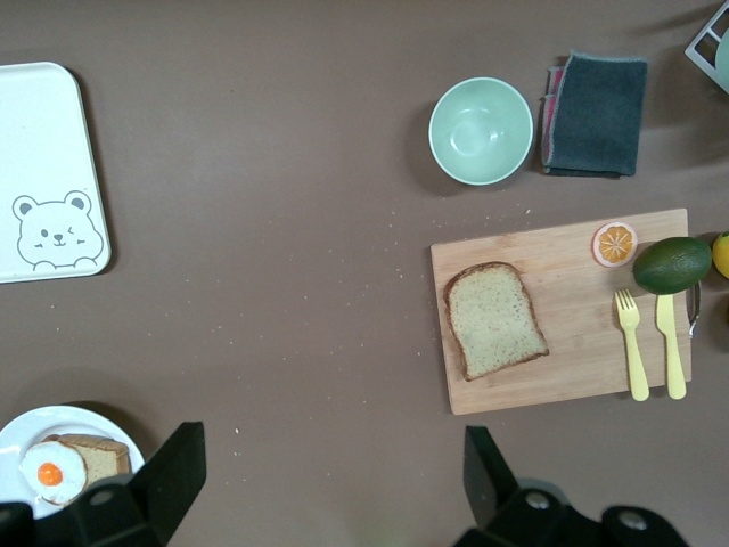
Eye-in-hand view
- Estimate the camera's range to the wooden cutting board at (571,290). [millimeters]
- 575 mm.
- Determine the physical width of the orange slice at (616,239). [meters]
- 0.057 m.
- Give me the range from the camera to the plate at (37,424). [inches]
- 23.8 in.
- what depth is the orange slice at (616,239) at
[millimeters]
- 559 mm.
